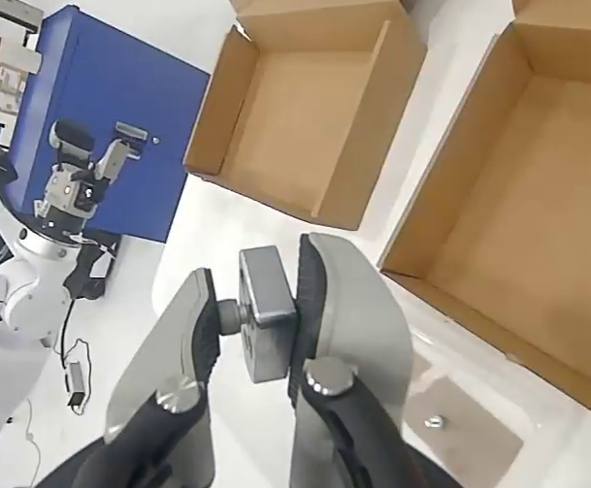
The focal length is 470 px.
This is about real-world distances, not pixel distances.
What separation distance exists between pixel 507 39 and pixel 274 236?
0.331m

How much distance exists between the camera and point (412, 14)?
1.746 feet

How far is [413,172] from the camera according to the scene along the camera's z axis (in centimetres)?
49.2

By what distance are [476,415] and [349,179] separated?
249mm

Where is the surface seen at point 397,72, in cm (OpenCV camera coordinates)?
(10.7, -17.2, 49.2)

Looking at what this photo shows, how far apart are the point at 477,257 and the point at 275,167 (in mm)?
307

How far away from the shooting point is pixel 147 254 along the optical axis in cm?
245.1

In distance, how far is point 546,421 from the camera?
0.359 meters

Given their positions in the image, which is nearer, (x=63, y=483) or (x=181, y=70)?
(x=63, y=483)

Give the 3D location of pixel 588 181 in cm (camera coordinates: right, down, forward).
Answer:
(22.2, -4.6, 37.4)

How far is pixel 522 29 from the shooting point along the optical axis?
1.233 feet

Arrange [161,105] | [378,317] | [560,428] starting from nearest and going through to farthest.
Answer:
[378,317]
[560,428]
[161,105]

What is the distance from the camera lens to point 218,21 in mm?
2347

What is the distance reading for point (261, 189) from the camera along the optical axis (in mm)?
651

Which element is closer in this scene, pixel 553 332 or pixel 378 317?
pixel 378 317

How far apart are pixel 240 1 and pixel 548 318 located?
1.955ft

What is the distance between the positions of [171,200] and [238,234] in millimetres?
1159

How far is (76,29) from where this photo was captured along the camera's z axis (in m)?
1.370

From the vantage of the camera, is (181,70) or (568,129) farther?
(181,70)

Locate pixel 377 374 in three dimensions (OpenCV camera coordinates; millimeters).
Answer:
(19, 28, 101)

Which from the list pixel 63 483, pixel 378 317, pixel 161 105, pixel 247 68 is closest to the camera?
pixel 63 483

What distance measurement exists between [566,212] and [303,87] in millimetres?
368

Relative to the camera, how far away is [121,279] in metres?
2.580
